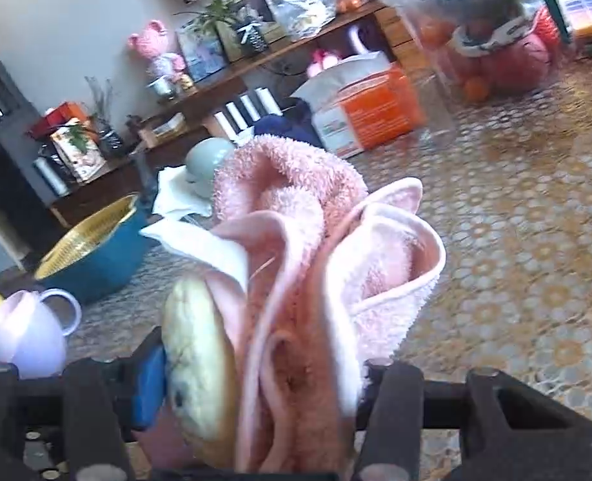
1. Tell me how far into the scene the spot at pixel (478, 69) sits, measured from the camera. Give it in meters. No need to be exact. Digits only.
0.51
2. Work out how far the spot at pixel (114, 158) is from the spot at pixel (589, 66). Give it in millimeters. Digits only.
2332
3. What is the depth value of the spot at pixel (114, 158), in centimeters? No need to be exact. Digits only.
238
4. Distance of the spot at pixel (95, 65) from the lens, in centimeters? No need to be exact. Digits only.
220
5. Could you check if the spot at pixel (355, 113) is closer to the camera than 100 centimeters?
yes
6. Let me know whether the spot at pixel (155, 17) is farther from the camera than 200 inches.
no
